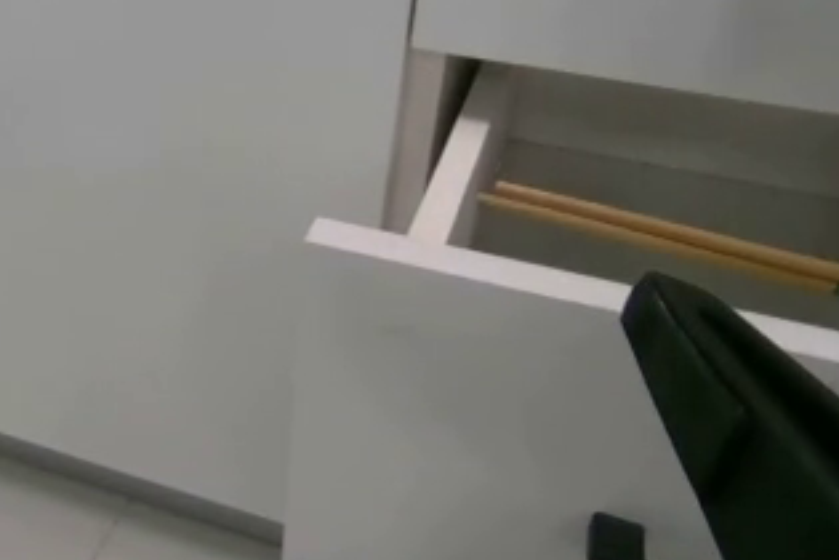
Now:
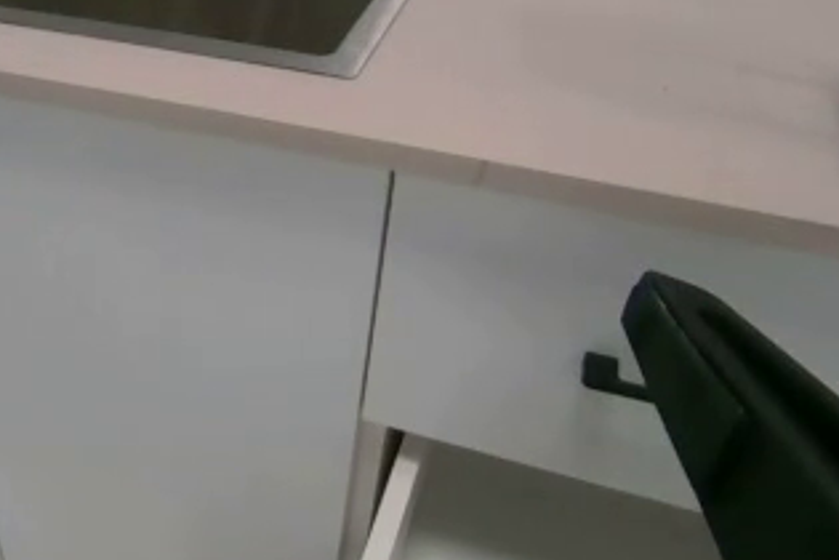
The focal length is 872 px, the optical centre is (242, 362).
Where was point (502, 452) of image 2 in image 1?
[616, 66]
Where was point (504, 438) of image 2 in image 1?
[621, 38]
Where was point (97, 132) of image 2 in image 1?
out of view
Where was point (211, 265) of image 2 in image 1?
out of view
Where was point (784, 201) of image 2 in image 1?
out of view
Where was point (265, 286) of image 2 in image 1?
out of view
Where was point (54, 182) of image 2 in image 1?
out of view
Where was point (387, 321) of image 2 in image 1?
out of view
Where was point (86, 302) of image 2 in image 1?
out of view
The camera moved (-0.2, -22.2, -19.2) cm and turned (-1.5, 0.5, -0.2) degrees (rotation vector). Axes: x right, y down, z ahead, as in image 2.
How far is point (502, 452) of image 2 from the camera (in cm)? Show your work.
In image 1: (616, 66)
Lens distortion: small
Without the rotation = (616, 66) rotated by (1.5, -0.5, 0.2) degrees = (612, 43)
Parallax in y = 43 - 452 = -409 px
Pixels from centre = 43 - 362 = -319 px
Depth = (focal length * move down - pixels from centre * move ahead) / parallax = (872 * (-22.2) - (-319) * (-19.2)) / (-409) = (-19358.4 - 6124.8) / (-409) = -25483.2 / (-409) = 62.3 cm
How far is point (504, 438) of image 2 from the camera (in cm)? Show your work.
In image 1: (621, 38)
Lens distortion: small
Without the rotation = (621, 38) rotated by (1.5, -0.5, 0.2) degrees = (617, 14)
Parallax in y = 14 - 438 = -424 px
Pixels from centre = 14 - 362 = -348 px
Depth = (focal length * move down - pixels from centre * move ahead) / parallax = (872 * (-22.2) - (-348) * (-19.2)) / (-424) = (-19358.4 - 6681.6) / (-424) = -26040 / (-424) = 61.4 cm
